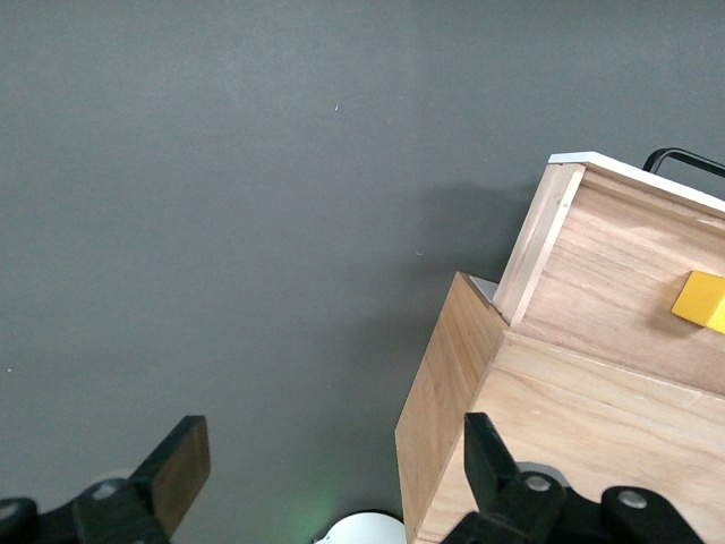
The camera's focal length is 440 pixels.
jaw alignment to the black bar handle at pixel column 683, row 155: Right by 30 centimeters and up by 15 centimeters.
TCP correction for the yellow block at pixel column 700, row 300: Right by 34 centimeters and up by 2 centimeters.
forward reach from fingertips to the black bar handle at pixel column 683, row 155: 24 centimeters.
the yellow block at pixel column 700, row 300 along-axis offset from the jaw tips: 26 centimeters.
